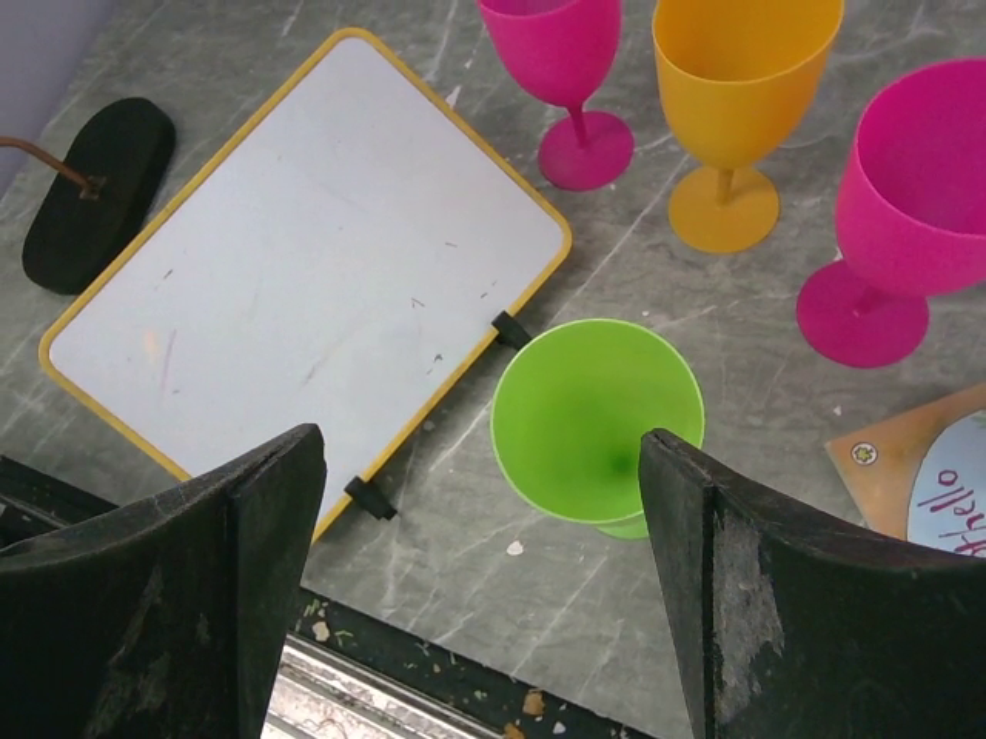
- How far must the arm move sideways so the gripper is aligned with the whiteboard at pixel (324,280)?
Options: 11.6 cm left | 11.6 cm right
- 11.6 cm left
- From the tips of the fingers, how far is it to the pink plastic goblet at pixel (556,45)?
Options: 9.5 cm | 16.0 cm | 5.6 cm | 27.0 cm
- 27.0 cm
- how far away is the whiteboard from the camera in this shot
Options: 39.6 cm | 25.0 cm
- 39.6 cm
